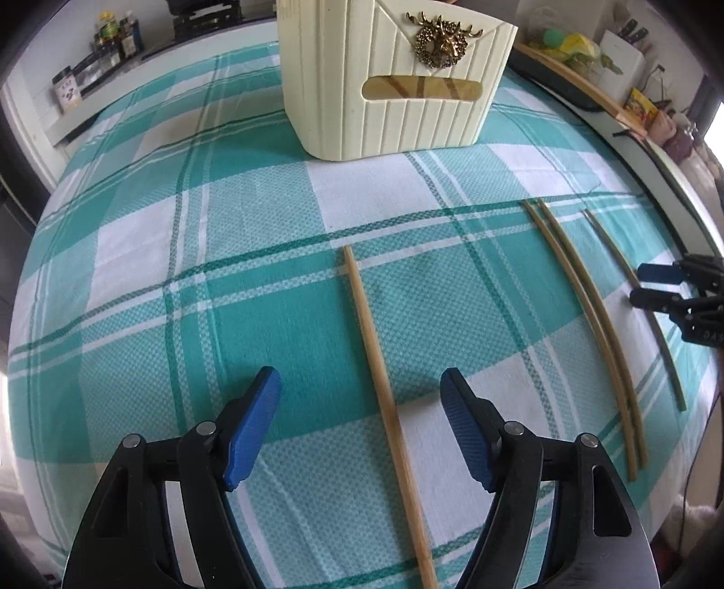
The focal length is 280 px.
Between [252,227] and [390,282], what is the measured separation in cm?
8.8

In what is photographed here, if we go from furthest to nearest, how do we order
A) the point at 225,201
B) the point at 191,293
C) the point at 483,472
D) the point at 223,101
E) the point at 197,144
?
1. the point at 223,101
2. the point at 197,144
3. the point at 225,201
4. the point at 191,293
5. the point at 483,472

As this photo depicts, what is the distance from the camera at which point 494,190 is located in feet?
0.611

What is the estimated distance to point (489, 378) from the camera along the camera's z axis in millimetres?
125

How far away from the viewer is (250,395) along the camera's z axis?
93 millimetres

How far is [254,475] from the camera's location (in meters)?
0.099

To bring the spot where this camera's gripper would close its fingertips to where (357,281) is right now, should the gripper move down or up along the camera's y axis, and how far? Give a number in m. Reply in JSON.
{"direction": "up", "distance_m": 0.044}

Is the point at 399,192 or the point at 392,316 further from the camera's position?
the point at 399,192

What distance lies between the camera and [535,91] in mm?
351

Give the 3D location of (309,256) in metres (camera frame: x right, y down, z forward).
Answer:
(-0.027, -0.023, 0.148)

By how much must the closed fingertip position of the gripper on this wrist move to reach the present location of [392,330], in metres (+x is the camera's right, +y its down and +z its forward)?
(0.016, -0.020, 0.003)

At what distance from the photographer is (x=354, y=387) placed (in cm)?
12.1

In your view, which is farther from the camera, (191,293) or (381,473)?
(191,293)

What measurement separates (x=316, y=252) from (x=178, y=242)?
0.092 metres

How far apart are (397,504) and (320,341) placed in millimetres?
84

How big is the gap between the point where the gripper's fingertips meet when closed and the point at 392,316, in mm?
32

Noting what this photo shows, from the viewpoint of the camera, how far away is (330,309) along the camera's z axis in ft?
0.446

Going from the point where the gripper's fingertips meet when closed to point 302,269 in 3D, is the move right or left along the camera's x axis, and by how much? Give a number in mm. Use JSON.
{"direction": "left", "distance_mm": 29}

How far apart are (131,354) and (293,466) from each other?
10.8 centimetres

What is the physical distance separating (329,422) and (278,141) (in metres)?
0.206

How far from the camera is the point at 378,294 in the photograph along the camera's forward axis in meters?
0.141

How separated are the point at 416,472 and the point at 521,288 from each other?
11.8 centimetres

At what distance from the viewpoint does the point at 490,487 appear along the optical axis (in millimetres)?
61

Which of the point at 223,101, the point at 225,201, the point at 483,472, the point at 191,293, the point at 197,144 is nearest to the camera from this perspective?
the point at 483,472

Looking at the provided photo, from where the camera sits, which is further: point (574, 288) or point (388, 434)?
point (574, 288)

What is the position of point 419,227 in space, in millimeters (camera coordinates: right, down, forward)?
(36, -44, 161)

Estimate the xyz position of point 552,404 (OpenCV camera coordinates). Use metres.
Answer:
(0.105, 0.057, 0.118)
